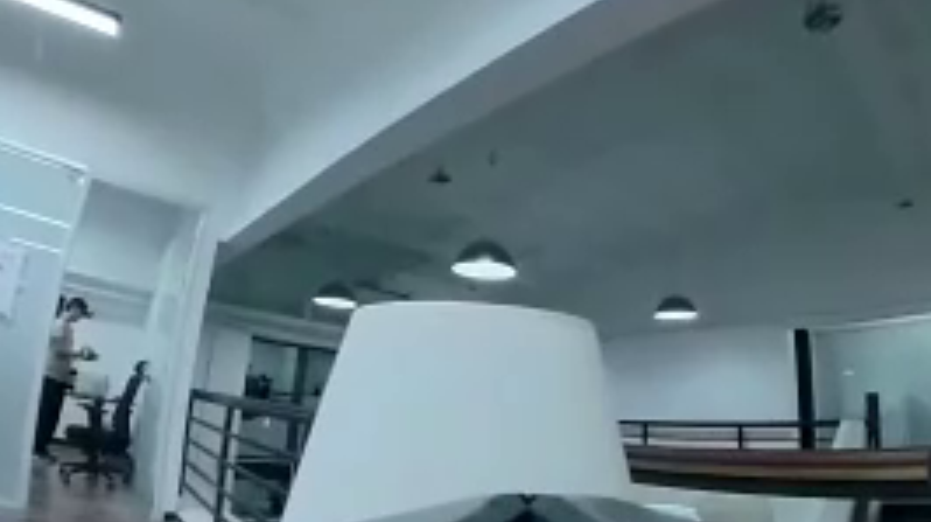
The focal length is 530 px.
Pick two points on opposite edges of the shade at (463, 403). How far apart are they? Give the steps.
Physical span ≈ 13.9 cm
Opposite edges: (314, 426), (608, 382)
Span in pixels = √((608 - 314)² + (426 - 382)²) = 297 px
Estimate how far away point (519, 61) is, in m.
1.69
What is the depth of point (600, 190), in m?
4.93
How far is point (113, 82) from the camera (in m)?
3.15
